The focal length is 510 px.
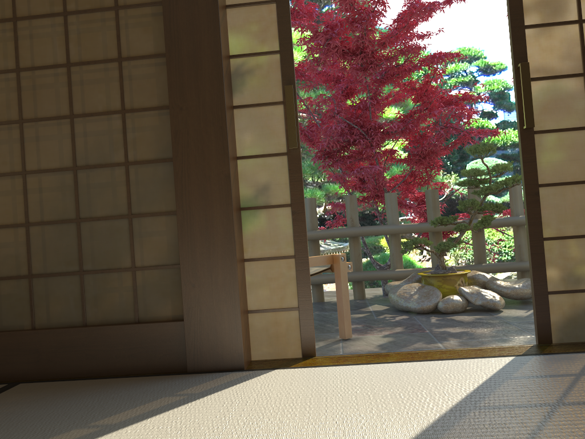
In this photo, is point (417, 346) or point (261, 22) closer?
point (261, 22)

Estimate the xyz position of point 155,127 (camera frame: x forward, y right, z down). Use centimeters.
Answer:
(240, -65, -44)

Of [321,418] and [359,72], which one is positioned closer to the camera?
[321,418]

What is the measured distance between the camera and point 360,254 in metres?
4.99

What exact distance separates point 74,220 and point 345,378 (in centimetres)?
145

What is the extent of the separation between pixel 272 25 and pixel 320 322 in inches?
88.0

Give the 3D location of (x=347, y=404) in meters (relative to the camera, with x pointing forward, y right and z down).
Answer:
(1.69, 0.18, 0.62)

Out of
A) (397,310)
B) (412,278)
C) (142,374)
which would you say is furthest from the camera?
(412,278)

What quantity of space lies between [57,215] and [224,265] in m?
0.87

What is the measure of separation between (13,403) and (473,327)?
2601 millimetres

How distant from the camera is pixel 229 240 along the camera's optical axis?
89.2 inches

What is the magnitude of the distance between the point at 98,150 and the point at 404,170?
389cm

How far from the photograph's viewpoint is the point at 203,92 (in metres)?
2.29

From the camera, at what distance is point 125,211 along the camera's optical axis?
240 cm

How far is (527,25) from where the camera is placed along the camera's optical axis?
238 cm

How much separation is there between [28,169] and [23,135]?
0.55 feet

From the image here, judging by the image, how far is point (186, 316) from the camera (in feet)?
7.46

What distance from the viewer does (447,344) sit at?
2.88m

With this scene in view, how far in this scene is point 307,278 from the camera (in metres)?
2.43

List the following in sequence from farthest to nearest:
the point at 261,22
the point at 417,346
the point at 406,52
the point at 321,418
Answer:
the point at 406,52, the point at 417,346, the point at 261,22, the point at 321,418

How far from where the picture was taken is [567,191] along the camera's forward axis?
236 cm

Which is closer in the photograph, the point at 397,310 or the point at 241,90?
the point at 241,90

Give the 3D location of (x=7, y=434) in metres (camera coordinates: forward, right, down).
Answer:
(1.65, -0.93, 0.70)
